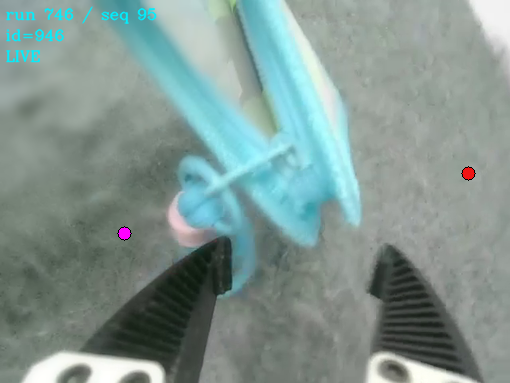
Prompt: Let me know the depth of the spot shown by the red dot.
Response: 32.0cm

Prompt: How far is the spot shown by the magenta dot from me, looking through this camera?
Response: 20.5cm

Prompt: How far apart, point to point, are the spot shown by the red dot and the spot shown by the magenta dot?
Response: 28.8cm

